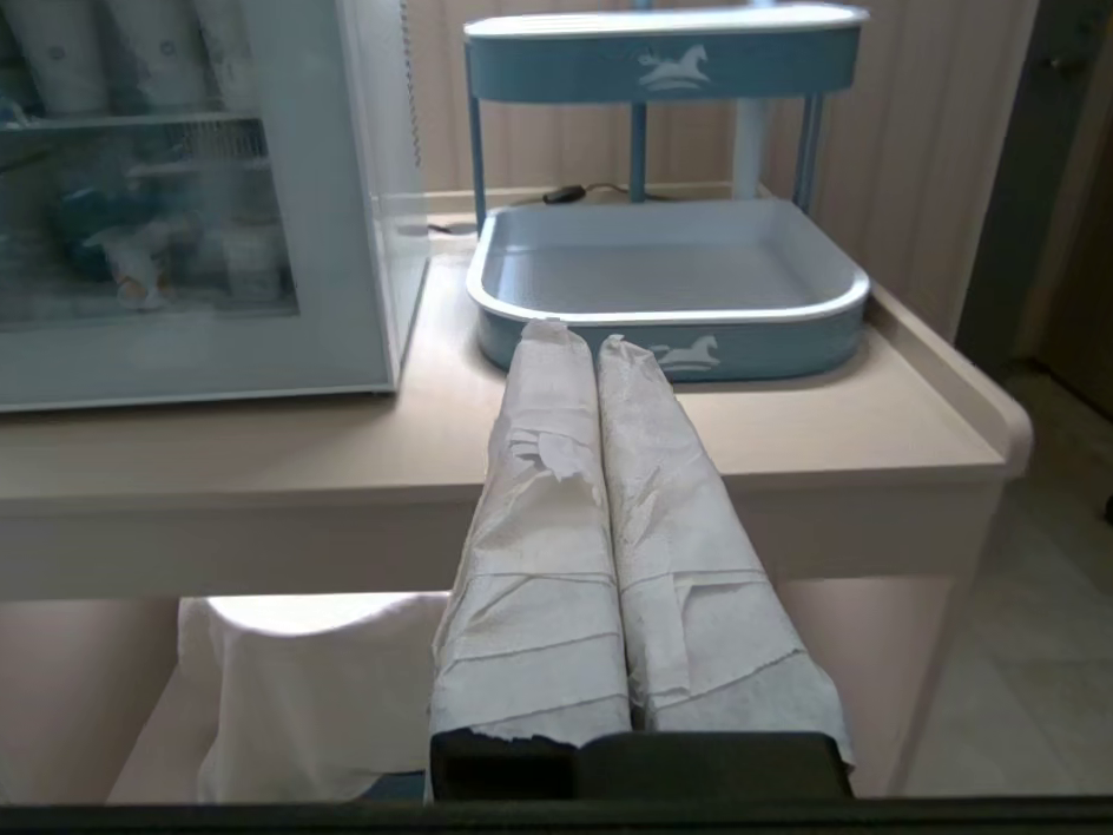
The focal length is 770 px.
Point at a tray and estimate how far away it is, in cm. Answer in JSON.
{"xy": [713, 278], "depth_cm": 80.3}
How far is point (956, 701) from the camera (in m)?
1.411
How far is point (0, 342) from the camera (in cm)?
56.1
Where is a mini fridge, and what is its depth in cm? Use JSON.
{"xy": [6, 199], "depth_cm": 55.1}
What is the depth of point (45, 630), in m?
0.759
